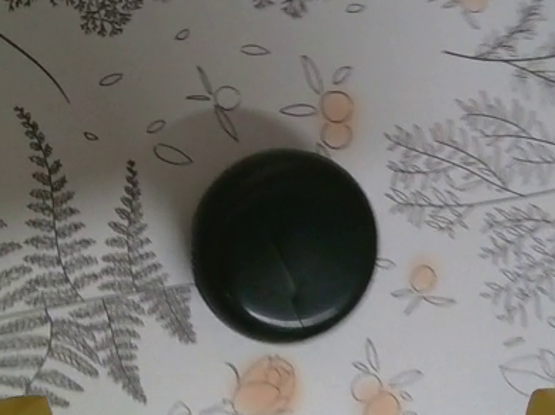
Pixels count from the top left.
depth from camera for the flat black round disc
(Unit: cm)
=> 13.3 centimeters.
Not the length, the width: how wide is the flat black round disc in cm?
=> 4.7 centimeters.
